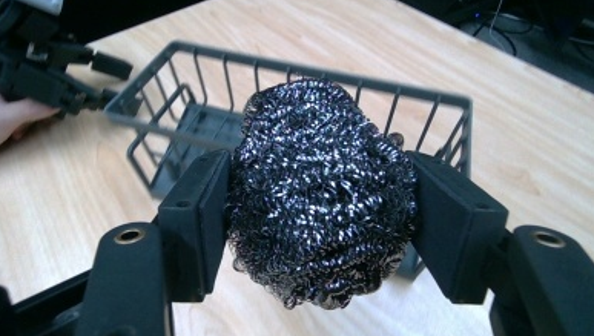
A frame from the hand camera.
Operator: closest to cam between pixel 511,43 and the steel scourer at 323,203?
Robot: steel scourer at 323,203
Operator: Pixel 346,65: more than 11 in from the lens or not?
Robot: Yes.
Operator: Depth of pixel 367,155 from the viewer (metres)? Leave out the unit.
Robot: 0.091
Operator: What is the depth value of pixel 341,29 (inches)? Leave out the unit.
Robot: 18.0
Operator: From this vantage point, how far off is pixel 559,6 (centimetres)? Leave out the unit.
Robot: 128.9
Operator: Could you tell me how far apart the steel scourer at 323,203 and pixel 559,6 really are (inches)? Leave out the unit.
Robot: 66.4
